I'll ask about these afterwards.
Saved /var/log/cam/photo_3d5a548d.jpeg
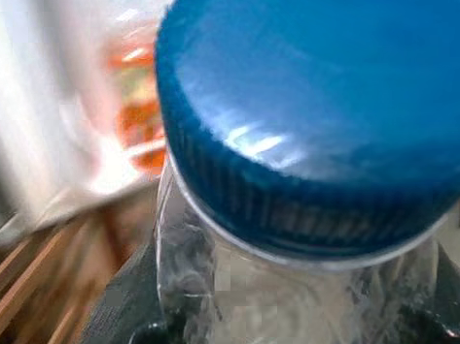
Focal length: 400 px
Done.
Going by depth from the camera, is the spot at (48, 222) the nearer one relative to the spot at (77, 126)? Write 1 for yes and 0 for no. 0
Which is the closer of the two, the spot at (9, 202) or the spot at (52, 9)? I'd say the spot at (52, 9).
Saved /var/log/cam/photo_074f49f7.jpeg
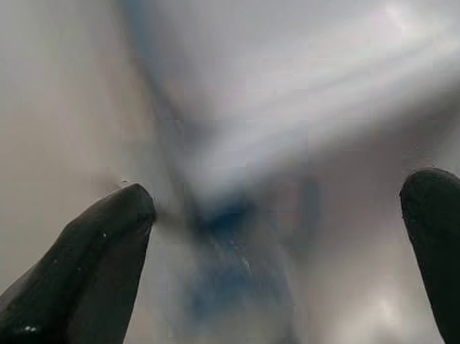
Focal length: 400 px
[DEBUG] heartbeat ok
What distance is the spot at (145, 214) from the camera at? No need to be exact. 10 centimeters from the camera.
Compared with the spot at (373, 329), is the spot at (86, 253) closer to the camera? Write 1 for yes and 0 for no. 1
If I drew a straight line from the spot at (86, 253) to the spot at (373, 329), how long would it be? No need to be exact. Around 26 centimeters, point to point.
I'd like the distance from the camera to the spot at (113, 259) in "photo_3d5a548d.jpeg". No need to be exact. The spot at (113, 259) in "photo_3d5a548d.jpeg" sits about 53 centimeters away.
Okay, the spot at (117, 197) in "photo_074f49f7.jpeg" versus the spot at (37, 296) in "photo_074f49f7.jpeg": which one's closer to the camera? Looks like the spot at (37, 296) in "photo_074f49f7.jpeg".
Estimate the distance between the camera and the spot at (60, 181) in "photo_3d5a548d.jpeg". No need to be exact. Around 32 centimeters.
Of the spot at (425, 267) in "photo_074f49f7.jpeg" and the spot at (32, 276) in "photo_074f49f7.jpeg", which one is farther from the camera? Probably the spot at (425, 267) in "photo_074f49f7.jpeg".
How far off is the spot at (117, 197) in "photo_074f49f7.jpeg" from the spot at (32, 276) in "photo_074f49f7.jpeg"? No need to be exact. That's roughly 3 centimeters.
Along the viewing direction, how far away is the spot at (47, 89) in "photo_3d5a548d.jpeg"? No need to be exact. Its depth is about 27 centimeters.
